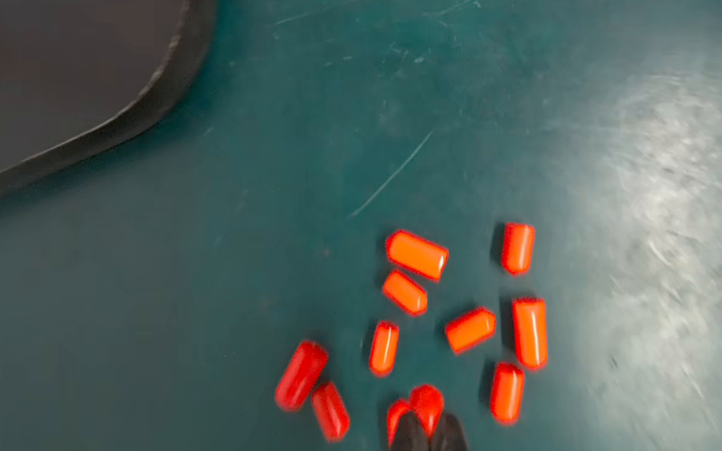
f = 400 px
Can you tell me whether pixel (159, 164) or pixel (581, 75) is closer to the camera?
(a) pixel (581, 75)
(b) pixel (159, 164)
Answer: a
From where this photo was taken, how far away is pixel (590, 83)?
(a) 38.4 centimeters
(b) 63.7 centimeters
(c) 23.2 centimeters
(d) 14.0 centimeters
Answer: d
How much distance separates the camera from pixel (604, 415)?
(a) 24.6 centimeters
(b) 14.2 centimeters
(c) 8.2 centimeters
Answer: b
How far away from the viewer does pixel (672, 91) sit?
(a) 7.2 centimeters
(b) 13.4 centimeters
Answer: b
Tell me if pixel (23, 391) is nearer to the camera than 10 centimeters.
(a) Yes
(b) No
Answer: b
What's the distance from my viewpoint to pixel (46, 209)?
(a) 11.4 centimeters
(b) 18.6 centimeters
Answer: b
